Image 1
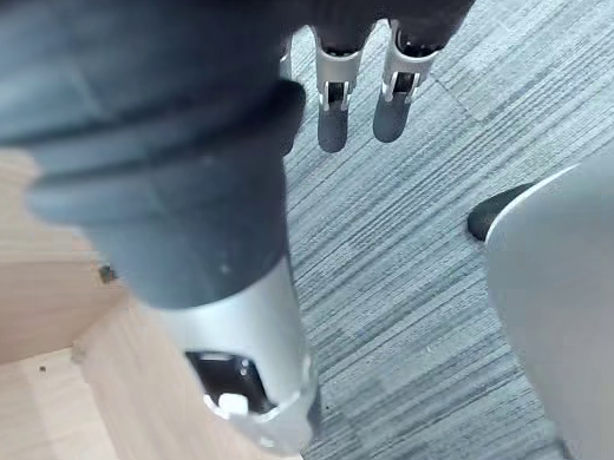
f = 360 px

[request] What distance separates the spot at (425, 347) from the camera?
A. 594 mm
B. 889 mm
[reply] A
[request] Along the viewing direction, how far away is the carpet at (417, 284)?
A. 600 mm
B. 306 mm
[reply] A
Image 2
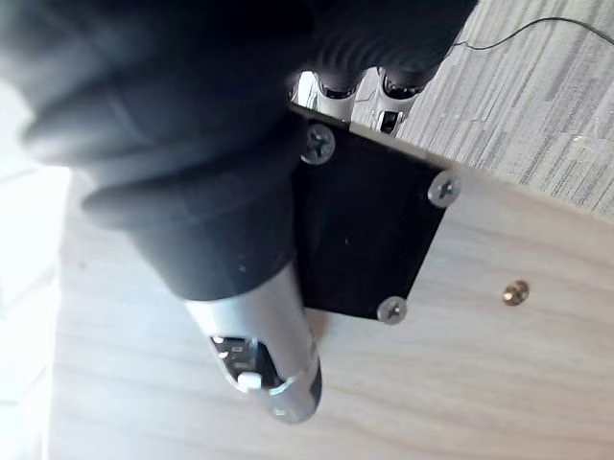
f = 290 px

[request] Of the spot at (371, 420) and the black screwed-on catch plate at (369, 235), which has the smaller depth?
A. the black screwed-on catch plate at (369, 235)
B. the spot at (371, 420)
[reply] A
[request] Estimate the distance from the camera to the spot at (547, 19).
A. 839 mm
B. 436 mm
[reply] A
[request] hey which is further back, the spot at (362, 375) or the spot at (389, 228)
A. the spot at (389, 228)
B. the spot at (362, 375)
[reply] B
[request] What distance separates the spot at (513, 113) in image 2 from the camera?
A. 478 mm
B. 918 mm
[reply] B
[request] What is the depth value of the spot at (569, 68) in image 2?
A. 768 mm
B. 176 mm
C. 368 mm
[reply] A
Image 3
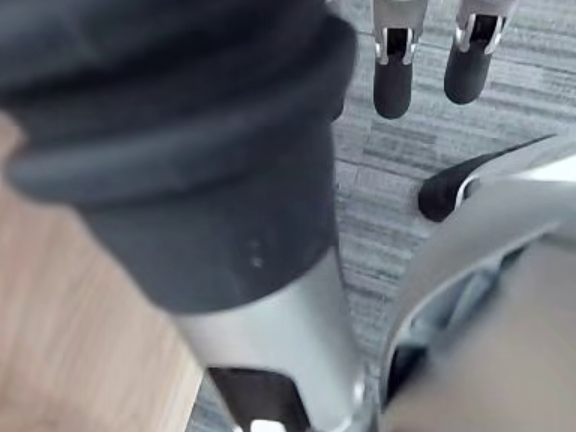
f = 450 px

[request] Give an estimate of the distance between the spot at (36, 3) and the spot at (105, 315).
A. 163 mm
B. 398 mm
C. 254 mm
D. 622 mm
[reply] D
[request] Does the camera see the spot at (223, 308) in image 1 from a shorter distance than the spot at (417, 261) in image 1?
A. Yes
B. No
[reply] A
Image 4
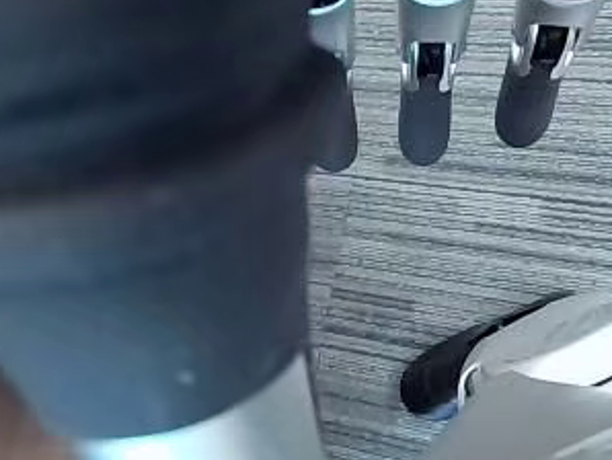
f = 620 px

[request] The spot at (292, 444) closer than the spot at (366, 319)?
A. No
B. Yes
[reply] B
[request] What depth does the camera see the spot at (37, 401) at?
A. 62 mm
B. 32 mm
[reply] A
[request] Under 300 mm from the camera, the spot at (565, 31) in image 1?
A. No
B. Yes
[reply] A
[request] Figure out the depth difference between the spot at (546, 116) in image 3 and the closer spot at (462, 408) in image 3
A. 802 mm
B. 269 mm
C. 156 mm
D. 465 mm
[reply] D
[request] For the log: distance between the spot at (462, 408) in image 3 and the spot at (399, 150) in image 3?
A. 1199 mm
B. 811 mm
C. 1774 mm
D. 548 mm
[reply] D
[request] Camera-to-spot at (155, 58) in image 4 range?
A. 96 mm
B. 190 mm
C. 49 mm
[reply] C
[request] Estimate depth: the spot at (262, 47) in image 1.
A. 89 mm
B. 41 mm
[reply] B
